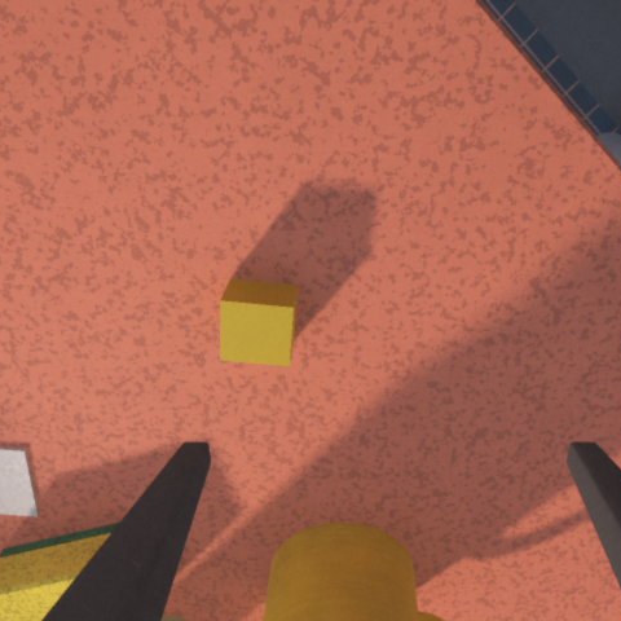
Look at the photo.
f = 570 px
**Question:** Which direction, left or right, aligns the end effector with pixel (x=339, y=612)?
**Answer:** left

**Question:** Before approaching the sponge at (x=36, y=575), how far must I move horizontally and vertically to be lined up? (in inches)
**Answer:** 7.2 to the left, 6.1 down

**Question:** I need to point straight at pixel (x=298, y=484). How much left/right, how much up/down? (in inches)
**Answer:** 1.7 to the left, 4.6 down

